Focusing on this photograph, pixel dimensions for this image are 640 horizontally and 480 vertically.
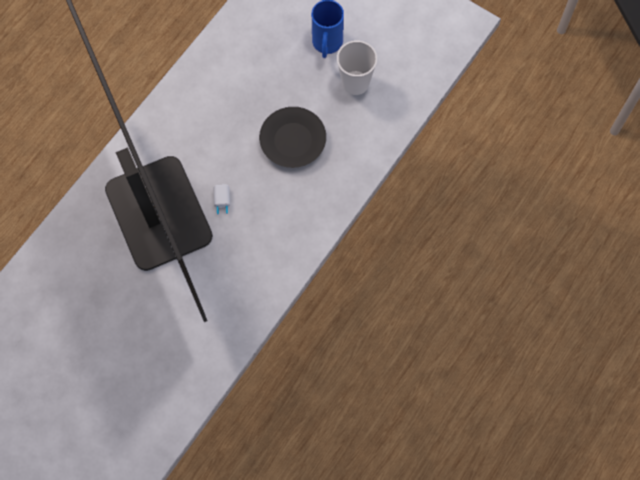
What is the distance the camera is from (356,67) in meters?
2.303

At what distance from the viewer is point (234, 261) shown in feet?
7.138

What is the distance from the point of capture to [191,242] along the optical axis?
85.81 inches

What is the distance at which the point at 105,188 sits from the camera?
2.222 metres

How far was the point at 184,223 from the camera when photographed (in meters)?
2.194

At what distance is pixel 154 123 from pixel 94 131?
106.1 cm

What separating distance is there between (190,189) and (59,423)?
1.775 ft

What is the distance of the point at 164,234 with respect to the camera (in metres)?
2.186

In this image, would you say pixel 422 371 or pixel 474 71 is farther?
pixel 474 71

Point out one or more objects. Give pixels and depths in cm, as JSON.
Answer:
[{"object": "mug", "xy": [327, 17], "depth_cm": 231.7}, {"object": "plate", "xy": [292, 137], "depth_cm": 226.4}]

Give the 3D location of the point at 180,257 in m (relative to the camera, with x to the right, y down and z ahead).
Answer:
(-0.217, 0.027, 1.654)

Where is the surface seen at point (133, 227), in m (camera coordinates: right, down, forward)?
(-0.385, -0.026, 2.191)

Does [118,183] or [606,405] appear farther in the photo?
[606,405]

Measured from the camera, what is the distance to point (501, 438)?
295.8 centimetres

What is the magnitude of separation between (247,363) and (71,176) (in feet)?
4.446

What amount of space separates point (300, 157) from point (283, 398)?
38.58 inches

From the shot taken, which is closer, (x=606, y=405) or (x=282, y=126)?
(x=282, y=126)

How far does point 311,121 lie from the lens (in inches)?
89.22
